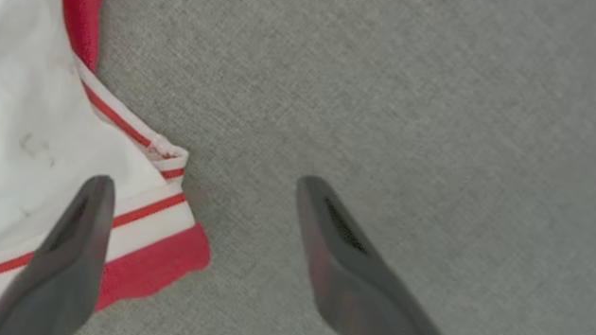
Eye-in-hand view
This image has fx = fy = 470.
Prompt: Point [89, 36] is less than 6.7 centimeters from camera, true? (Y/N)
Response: N

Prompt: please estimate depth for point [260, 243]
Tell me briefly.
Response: Maybe 19.7 centimeters.

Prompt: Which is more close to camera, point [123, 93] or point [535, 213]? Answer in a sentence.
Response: Point [123, 93] is closer.

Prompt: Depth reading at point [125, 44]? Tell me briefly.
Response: About 16.8 centimeters from the camera.

